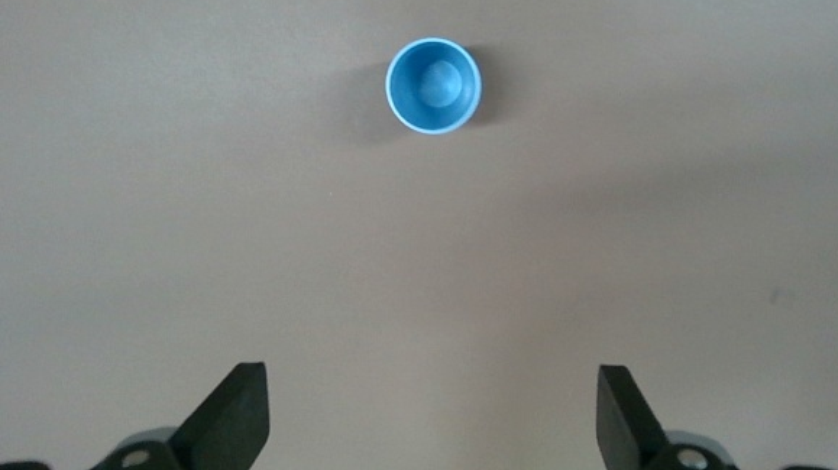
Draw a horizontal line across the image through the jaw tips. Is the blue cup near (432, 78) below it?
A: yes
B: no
B

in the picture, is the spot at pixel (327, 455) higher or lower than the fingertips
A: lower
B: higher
A

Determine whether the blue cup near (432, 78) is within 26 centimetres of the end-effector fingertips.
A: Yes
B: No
B

